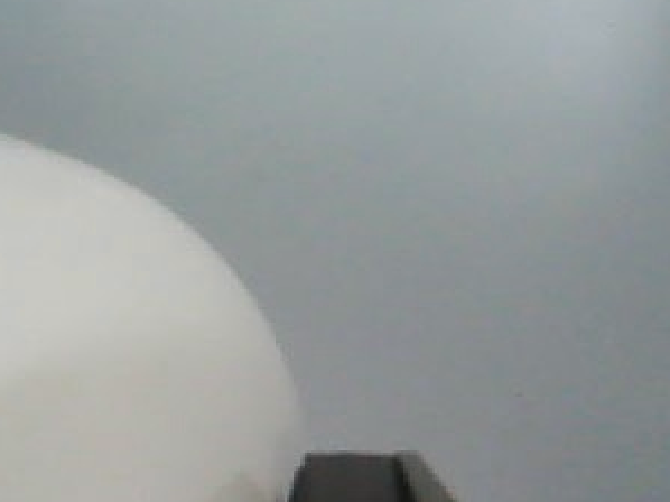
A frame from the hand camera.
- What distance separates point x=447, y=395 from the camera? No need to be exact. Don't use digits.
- One thousand two hundred eighty-one millimetres
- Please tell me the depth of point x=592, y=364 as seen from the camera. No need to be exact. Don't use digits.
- One thousand two hundred ninety-six millimetres
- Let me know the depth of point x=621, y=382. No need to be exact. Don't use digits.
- One thousand two hundred seventy-eight millimetres
